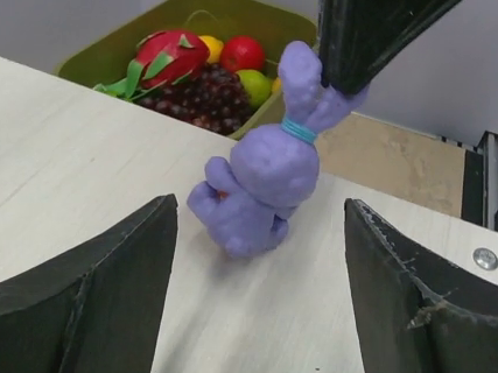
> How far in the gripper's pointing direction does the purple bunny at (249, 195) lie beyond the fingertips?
approximately 0.020 m
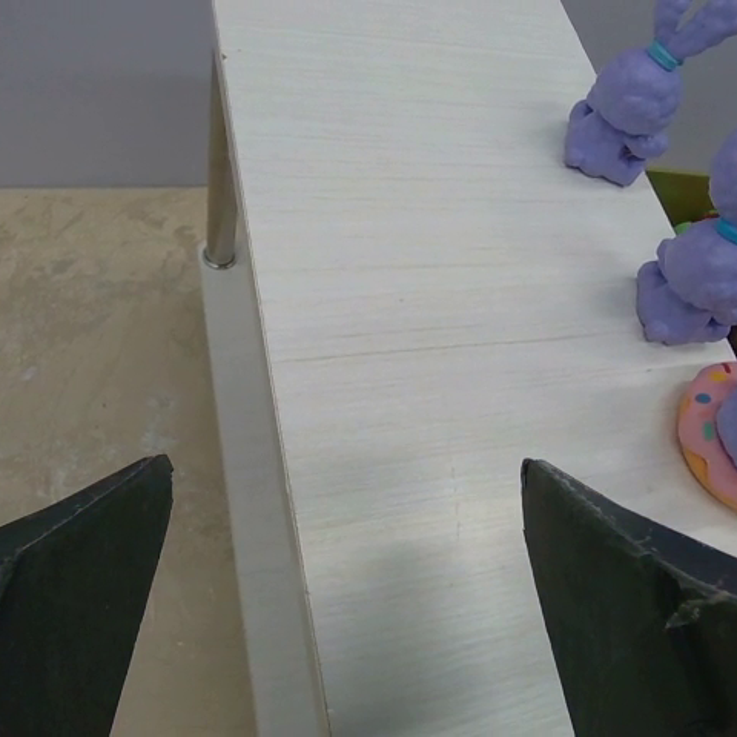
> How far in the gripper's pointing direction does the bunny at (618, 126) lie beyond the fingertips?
approximately 0.167 m
